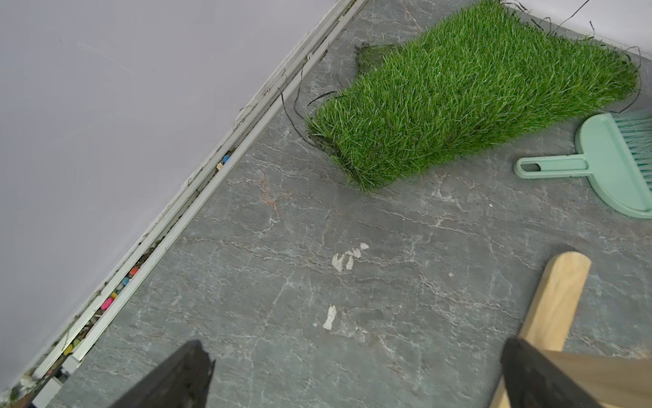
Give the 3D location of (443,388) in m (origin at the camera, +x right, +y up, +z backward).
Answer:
(0.098, -0.142, -0.249)

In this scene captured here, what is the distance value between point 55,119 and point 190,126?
0.119 meters

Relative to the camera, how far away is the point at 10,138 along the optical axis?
23.1cm

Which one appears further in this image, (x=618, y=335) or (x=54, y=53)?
(x=618, y=335)

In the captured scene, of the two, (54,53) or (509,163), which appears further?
(509,163)

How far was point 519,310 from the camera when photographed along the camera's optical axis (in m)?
0.265

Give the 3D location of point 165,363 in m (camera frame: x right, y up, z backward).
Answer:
(-0.044, -0.041, -0.089)

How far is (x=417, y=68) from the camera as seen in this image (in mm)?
307

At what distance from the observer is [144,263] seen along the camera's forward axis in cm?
31.4

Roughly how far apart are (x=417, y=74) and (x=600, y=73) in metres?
0.204

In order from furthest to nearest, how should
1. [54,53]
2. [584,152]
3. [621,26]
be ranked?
[621,26], [584,152], [54,53]

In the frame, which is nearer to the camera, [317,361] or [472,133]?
[317,361]

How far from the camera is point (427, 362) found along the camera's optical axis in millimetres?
256

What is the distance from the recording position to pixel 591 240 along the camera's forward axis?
28.3 cm

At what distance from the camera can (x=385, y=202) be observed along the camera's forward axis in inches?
12.24

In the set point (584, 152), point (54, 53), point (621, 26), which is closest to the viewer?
point (54, 53)

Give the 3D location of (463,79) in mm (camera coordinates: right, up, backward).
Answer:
(147, 125, -303)

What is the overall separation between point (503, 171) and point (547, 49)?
0.150 meters

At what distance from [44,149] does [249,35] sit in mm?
226

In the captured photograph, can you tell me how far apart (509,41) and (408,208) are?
9.14 inches

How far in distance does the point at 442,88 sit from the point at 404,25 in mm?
157

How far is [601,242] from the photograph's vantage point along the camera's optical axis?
282 mm

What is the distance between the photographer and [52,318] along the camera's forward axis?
12.11 inches
